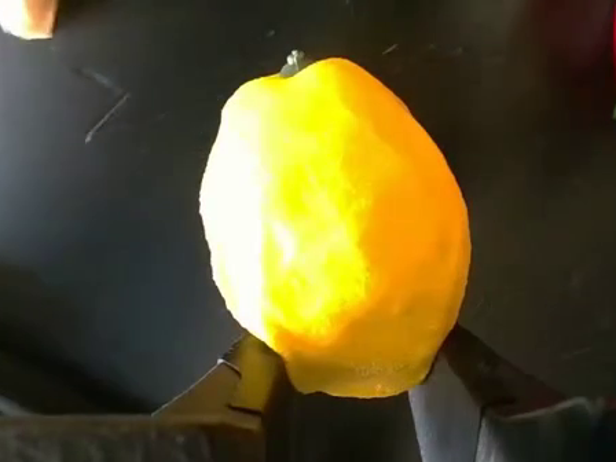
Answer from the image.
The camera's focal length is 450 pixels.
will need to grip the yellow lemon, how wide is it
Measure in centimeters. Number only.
4.8
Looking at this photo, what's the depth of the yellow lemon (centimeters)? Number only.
7.2
